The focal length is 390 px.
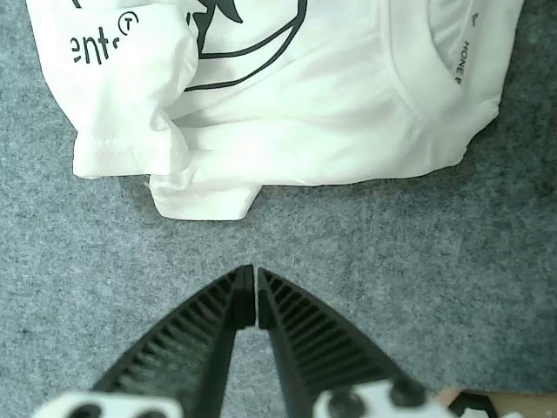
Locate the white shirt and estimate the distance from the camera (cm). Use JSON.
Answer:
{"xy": [287, 97], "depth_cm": 19.4}

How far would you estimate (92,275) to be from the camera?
0.829 feet

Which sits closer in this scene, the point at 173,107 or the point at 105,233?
the point at 173,107

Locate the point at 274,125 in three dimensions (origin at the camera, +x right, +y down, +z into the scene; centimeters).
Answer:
(-0.1, -4.2, 19.8)

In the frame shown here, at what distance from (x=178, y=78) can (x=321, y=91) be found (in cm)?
6.8

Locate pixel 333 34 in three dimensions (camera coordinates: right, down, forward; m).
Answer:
(0.027, -0.082, 0.186)

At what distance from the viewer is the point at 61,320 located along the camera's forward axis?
0.865ft

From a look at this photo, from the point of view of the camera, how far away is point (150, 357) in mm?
89

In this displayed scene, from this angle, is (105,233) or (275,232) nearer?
(275,232)

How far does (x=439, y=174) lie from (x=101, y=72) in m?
0.17

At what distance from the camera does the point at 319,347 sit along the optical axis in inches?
3.61

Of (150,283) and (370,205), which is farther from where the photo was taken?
(150,283)

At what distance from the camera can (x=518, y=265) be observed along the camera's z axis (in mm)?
194

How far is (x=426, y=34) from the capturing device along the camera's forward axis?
175 millimetres

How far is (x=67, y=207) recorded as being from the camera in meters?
0.25

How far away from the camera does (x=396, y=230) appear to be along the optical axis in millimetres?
204

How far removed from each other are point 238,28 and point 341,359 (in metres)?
0.17

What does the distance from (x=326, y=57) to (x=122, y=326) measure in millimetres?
203
